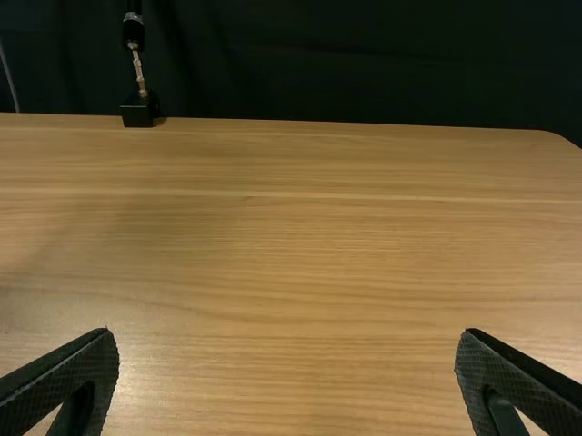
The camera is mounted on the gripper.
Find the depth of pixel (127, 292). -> 0.290 meters
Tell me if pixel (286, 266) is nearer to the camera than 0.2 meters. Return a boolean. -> false
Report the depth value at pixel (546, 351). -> 0.257 meters
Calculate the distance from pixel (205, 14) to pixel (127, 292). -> 0.530 meters
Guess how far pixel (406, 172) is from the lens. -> 0.470 meters
